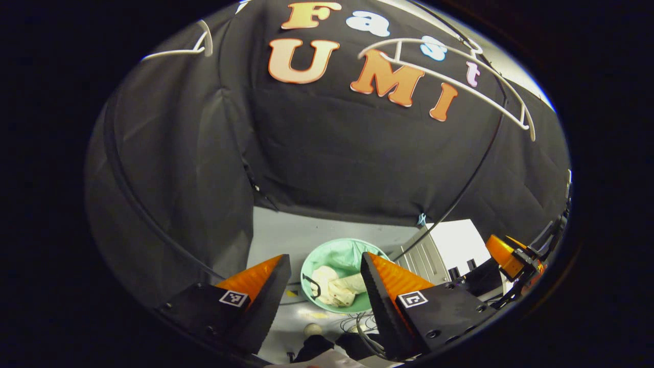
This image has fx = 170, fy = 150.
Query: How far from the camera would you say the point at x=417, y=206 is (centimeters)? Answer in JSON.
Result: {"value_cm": 123.3}
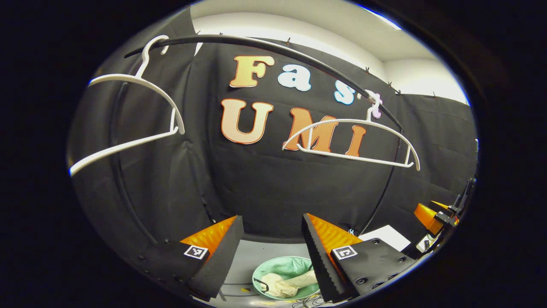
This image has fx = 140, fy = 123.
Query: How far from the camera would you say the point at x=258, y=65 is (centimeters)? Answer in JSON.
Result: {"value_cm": 72.5}
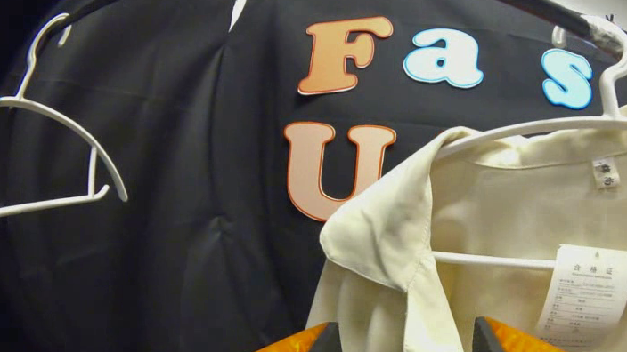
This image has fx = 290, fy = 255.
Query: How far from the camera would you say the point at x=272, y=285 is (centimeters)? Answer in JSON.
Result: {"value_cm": 94.4}
